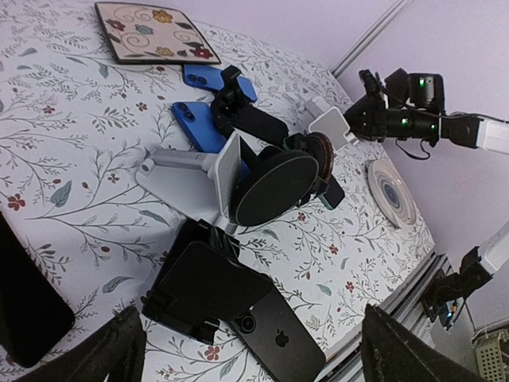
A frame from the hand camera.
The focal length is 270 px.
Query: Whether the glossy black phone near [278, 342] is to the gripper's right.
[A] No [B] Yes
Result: B
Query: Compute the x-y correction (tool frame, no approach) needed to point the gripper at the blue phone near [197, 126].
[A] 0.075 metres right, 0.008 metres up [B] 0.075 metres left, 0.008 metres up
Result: B
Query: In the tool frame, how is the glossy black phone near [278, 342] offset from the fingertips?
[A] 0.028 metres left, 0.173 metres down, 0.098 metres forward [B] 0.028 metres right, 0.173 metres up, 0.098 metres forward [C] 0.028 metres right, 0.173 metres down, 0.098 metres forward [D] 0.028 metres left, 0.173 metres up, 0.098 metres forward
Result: C
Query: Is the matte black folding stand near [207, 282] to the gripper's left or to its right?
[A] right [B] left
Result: B
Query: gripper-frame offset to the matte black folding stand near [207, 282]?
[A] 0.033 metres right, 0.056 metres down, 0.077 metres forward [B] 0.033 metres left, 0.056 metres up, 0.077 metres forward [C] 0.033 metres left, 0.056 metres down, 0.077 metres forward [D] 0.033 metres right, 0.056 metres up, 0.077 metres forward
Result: C
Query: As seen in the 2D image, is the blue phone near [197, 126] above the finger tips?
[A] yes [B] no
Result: A
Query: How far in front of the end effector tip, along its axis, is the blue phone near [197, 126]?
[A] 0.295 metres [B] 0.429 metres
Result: A
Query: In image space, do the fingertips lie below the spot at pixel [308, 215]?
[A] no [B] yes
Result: B
